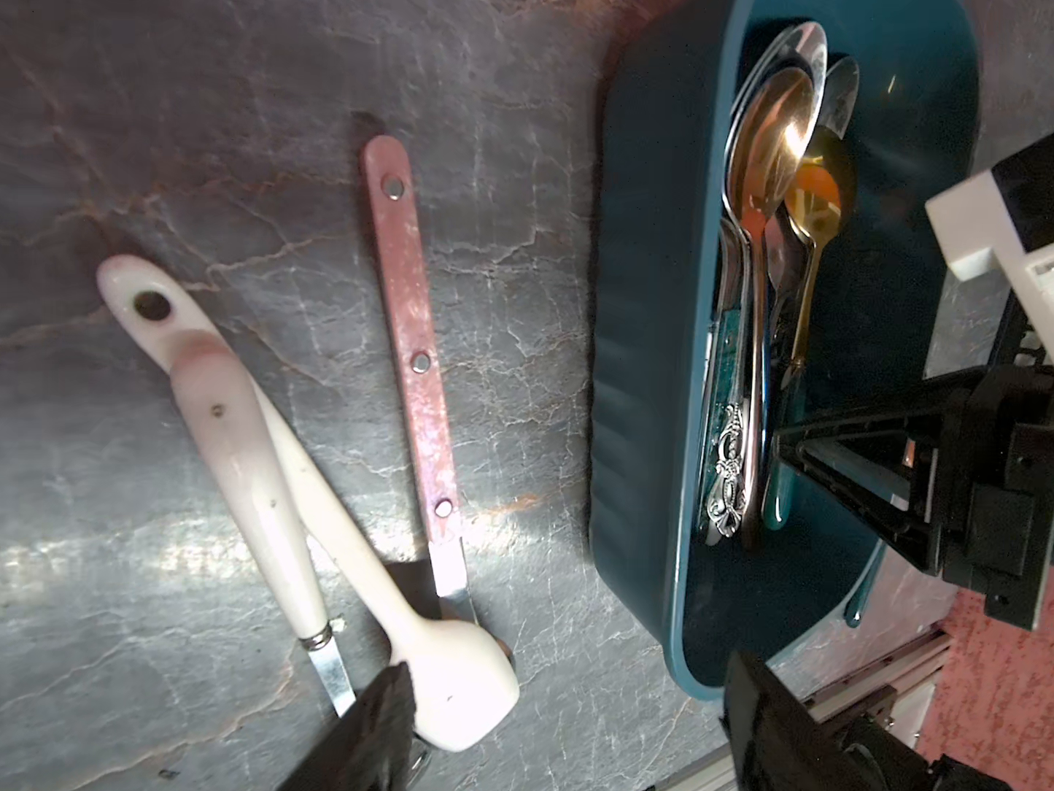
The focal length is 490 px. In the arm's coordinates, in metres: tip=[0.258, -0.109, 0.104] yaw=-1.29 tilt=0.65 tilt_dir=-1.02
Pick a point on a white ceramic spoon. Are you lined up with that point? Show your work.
White ceramic spoon: pixel (462, 694)
Spot straight below the gripper: (423, 511)
Gap right in the image ≈ 0.003 m
Gap up in the image ≈ -0.059 m
Image right, in the arm's axes = (cos(yaw), sin(yaw)) = (cos(-1.29), sin(-1.29)) = (0.277, -0.961)
Image up, in the arm's axes = (-sin(yaw), cos(yaw)) = (0.961, 0.277)
Move = gap right × image right + gap up × image up = 0.003 × (0.277, -0.961) + (-0.059) × (0.961, 0.277) = (-0.056, -0.019) m
Target = tip + move = (0.258, -0.109) + (-0.056, -0.019) = (0.202, -0.128) m
Length of the move = √((-0.056)² + (-0.019)²) = 0.059 m
Lined up (within 0.02 m)? 0.059 ≥ 0.02, so no
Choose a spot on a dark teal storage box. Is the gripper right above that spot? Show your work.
Dark teal storage box: pixel (652, 352)
Spot straight below the gripper: (423, 511)
Gap right in the image ≈ 0.064 m
Gap up in the image ≈ 0.046 m
Image right, in the arm's axes = (cos(yaw), sin(yaw)) = (cos(-1.29), sin(-1.29)) = (0.277, -0.961)
Image up, in the arm's axes = (-sin(yaw), cos(yaw)) = (0.961, 0.277)
Move = gap right × image right + gap up × image up = 0.064 × (0.277, -0.961) + 0.046 × (0.961, 0.277) = (0.062, -0.049) m
Target = tip + move = (0.258, -0.109) + (0.062, -0.049) = (0.320, -0.158) m
Length of the move = √(0.062² + (-0.049)²) = 0.079 m
Lined up (within 0.02 m)? 0.079 ≥ 0.02, so no
